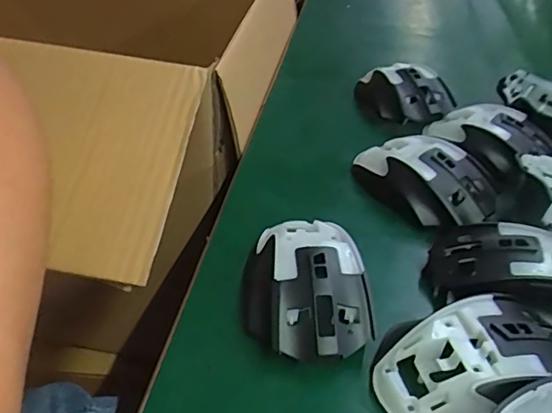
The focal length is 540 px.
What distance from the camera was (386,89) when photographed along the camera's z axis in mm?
502

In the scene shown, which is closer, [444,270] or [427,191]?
[444,270]

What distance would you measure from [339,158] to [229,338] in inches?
8.39

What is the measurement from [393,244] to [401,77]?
7.64 inches

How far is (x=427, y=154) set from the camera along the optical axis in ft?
1.32

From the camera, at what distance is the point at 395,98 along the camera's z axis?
1.616 feet

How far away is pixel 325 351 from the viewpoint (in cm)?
28.5

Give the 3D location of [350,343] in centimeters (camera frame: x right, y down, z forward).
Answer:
(4.0, 7.5, 29.2)

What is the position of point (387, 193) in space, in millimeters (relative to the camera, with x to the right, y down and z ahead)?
(85, -10, 408)

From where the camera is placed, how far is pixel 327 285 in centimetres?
30.1

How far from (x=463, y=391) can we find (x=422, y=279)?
0.355ft

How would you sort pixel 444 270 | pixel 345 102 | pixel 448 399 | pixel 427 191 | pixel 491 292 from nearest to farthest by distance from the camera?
pixel 448 399 → pixel 491 292 → pixel 444 270 → pixel 427 191 → pixel 345 102

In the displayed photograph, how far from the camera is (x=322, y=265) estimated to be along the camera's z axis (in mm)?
306

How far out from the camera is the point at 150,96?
405 millimetres

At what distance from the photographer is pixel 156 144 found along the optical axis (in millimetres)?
388

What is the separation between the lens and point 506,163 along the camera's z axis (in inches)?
17.07

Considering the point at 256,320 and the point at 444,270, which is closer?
the point at 256,320

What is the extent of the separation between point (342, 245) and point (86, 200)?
17.6cm

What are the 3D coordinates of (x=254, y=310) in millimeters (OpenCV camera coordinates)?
(-12, 61, 314)

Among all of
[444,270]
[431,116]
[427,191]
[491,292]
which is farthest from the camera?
[431,116]

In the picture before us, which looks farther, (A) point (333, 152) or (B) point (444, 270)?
(A) point (333, 152)

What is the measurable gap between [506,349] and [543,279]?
63mm

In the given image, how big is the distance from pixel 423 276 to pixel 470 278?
0.04 meters
